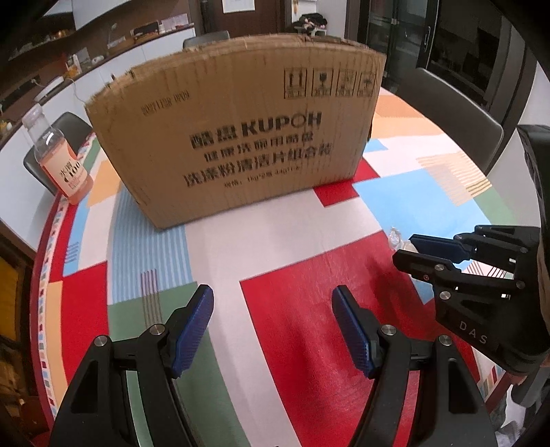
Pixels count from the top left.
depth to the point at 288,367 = 13.8 cm
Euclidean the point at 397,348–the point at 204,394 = 14.5 cm
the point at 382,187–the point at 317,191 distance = 8.5 cm
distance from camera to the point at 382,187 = 22.9 cm
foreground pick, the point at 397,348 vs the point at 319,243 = The point at 397,348
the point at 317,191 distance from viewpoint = 22.6 cm
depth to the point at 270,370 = 13.7 cm
